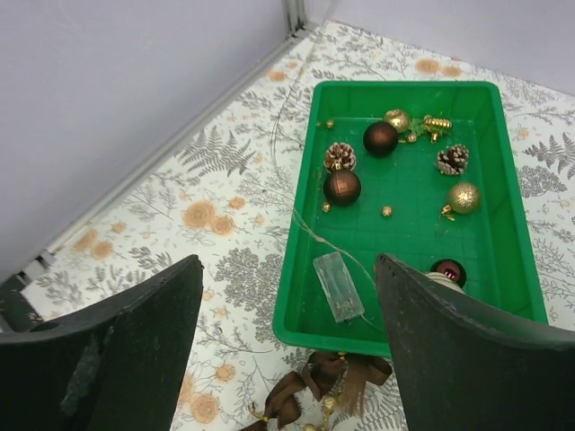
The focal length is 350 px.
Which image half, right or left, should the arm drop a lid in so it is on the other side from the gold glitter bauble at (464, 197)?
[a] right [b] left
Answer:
[b]
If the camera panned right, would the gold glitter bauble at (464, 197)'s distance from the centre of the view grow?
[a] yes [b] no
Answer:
[b]
